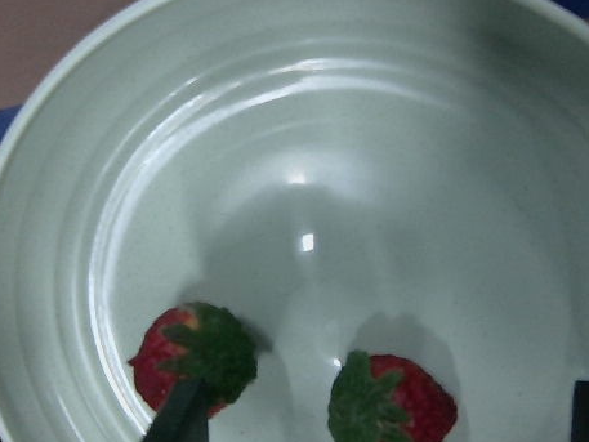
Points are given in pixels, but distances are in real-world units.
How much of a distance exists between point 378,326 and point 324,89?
0.071m

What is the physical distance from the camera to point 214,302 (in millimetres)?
180

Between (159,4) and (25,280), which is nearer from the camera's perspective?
(159,4)

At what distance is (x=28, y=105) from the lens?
150 mm

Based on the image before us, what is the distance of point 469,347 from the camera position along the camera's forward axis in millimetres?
174

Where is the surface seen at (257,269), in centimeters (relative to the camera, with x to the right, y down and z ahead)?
(-1.1, 1.4, 17.5)

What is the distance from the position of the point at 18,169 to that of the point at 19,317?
44mm

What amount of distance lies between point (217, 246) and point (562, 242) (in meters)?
0.097

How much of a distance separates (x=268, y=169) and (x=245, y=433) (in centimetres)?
8.5

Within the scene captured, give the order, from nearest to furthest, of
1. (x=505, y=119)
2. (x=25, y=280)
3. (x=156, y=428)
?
(x=156, y=428) < (x=505, y=119) < (x=25, y=280)

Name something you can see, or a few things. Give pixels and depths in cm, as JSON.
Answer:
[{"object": "mint-green plate", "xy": [337, 58], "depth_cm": 15.2}]

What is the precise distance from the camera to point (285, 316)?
178 millimetres

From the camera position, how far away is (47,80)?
14.8cm

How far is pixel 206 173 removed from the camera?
0.552 ft

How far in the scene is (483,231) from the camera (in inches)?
6.43

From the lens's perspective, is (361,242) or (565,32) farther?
(361,242)

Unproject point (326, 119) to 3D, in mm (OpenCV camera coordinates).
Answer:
(9, -27, 160)

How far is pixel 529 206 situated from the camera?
0.522 ft
